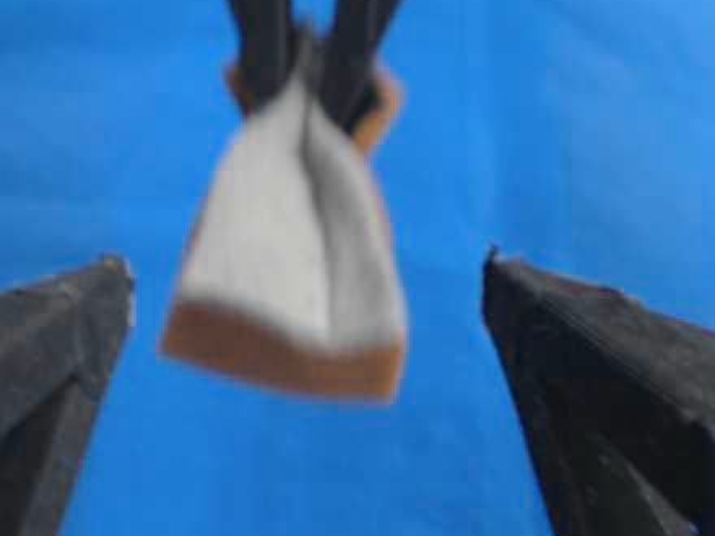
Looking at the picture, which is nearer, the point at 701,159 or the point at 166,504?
the point at 166,504

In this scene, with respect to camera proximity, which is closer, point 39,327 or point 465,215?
point 39,327

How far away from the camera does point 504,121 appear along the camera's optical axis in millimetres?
430

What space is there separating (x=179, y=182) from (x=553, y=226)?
146mm

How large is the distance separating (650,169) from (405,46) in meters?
0.114

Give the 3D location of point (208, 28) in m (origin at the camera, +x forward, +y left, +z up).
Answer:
(0.435, 0.063, 0.102)

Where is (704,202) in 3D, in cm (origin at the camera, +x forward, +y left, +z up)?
(42.2, -13.9, 2.6)

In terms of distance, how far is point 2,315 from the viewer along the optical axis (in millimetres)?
126

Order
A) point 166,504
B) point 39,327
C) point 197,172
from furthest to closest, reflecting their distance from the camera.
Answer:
point 197,172
point 166,504
point 39,327

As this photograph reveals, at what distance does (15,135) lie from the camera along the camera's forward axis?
39.8cm

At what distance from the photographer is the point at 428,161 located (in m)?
0.415

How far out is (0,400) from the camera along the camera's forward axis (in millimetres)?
113

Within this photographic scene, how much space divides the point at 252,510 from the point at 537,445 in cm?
21.3

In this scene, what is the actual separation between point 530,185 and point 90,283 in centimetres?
29.3

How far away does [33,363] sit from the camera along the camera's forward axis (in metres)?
0.122

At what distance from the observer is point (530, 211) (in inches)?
16.12

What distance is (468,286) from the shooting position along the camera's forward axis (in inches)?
15.33

